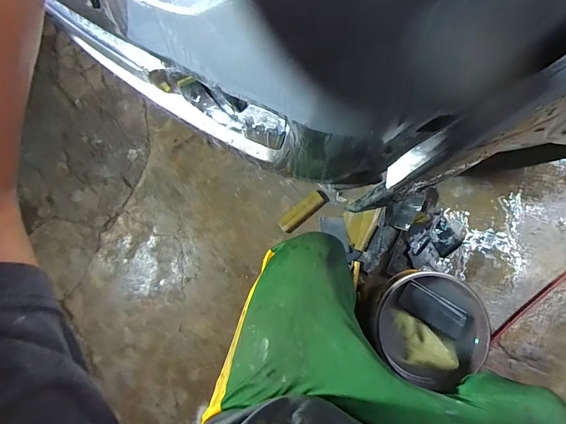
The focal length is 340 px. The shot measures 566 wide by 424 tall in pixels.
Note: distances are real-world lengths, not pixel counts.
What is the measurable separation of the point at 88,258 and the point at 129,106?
480 millimetres

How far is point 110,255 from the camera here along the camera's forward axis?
1041 mm

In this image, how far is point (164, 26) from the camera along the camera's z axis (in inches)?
11.29

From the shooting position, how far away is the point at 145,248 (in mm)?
1033

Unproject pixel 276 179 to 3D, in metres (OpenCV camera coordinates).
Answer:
(-0.018, -0.096, 1.018)

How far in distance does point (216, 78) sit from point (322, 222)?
70.3 cm

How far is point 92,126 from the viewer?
3.671 ft

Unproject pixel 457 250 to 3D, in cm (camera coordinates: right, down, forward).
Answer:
(48.9, 10.8, 93.9)

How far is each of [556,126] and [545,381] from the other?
2.135 feet

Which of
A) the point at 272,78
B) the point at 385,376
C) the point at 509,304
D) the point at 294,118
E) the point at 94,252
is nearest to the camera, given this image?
the point at 272,78

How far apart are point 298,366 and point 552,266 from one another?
0.811m

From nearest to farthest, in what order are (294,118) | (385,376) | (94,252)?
(294,118) → (385,376) → (94,252)

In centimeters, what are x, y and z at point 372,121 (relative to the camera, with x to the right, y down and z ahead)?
(7.7, -7.8, 29.2)

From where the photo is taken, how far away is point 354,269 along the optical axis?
0.919 metres

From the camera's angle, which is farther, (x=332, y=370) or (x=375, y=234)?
(x=375, y=234)

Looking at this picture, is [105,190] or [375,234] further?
[105,190]

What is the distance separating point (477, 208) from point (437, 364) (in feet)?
1.570

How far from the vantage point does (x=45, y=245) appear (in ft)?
3.402

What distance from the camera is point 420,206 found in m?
0.934

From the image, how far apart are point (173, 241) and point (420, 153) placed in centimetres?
84.7

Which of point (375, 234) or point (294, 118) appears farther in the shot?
point (375, 234)

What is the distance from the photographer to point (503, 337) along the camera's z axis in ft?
2.917

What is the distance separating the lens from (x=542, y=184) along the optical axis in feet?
3.121
